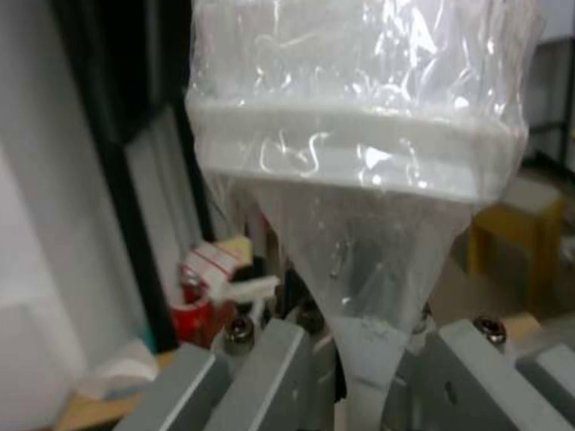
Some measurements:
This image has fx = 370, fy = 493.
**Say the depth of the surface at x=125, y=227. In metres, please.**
0.771

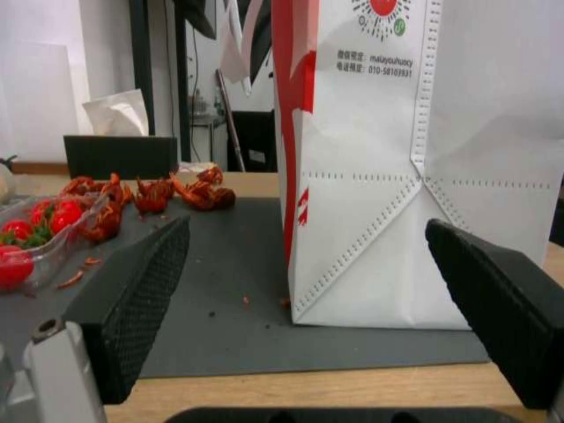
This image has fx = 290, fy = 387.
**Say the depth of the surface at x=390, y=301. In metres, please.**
0.238

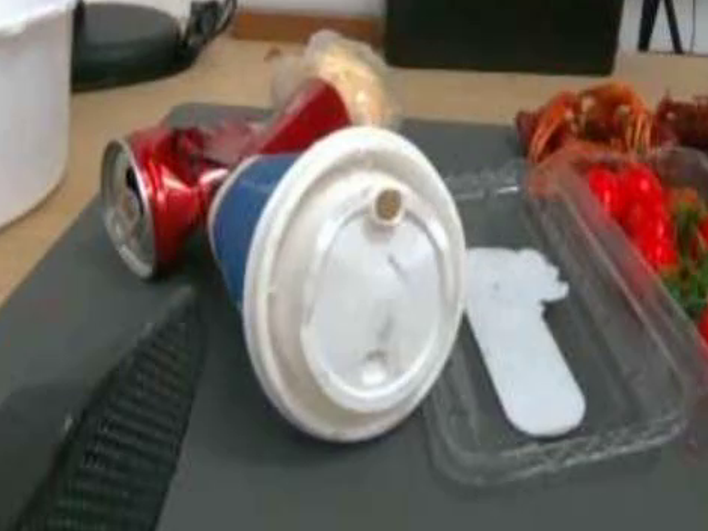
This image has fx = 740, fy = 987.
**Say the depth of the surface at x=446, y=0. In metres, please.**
0.669

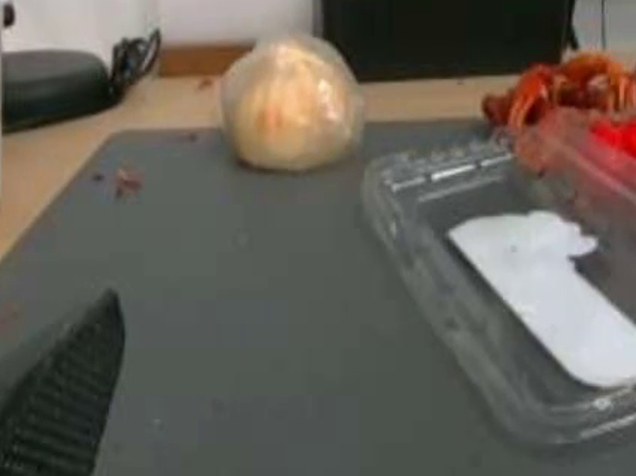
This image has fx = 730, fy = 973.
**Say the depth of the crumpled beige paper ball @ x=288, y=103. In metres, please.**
0.432

